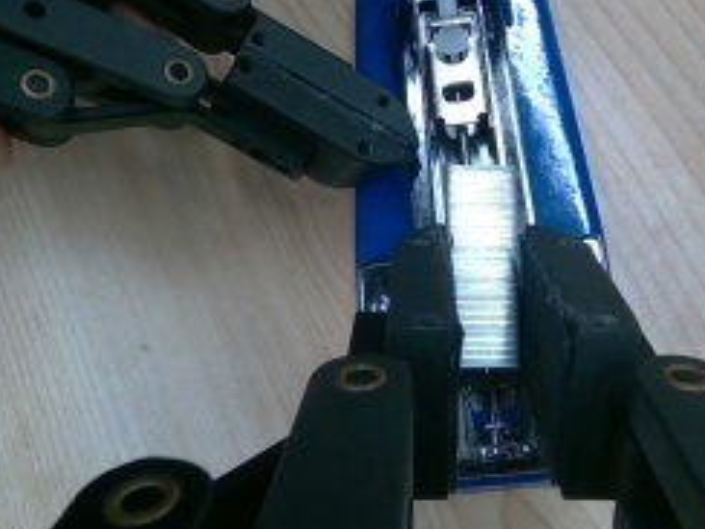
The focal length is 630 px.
the open blue stapler at [541, 119] ↔ the point at [431, 209] distance	1.7 in
closest to lens, the open blue stapler at [541, 119] or the point at [76, 351]	The open blue stapler at [541, 119]
range to the point at [299, 377]	6.1 in
closer to camera (the point at [111, 235] vs the point at [512, 30])	The point at [512, 30]
the point at [628, 128] camera range	5.9 in
the point at [431, 209] camera range	4.7 in
3D dist the point at [299, 377] to the point at [299, 195]	1.8 in
